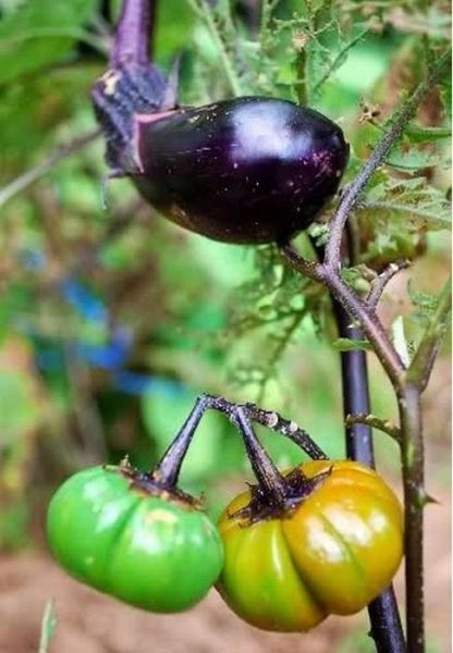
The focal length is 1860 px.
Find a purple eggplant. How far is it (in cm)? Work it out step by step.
Location: (240, 167)
Opposite edges: (135, 164), (342, 169)
Apparent size = sqrt((342 - 135)**2 + (169 - 164)**2) = 207 px
True size ~ 7.6 cm
Distance from the camera = focal length * true size / apparent size = 1860 * 7.6 / 207 = 68.3 cm
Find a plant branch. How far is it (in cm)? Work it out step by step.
Location: (377, 160)
Opposite edges: (325, 262), (449, 51)
Apparent size = sqrt((449 - 325)**2 + (262 - 51)**2) = 245 px
True size ~ 8.7 cm
Distance from the camera = focal length * true size / apparent size = 1860 * 8.7 / 245 = 66.0 cm
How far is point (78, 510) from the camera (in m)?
0.58
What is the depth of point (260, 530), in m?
0.59
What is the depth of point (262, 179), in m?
0.67
